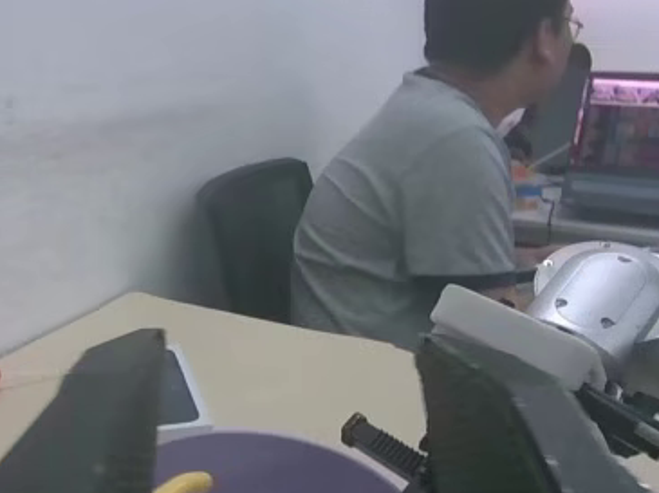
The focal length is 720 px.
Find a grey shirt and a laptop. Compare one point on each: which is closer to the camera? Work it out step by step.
Grey shirt: at (410, 203), depth ≈ 96.1 cm
Laptop: at (647, 120), depth ≈ 141.7 cm
Comparison: 96.1 < 141.7
Closer to the camera: grey shirt
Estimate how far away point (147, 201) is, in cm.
97.4
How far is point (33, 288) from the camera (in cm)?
80.9
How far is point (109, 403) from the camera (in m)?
0.08
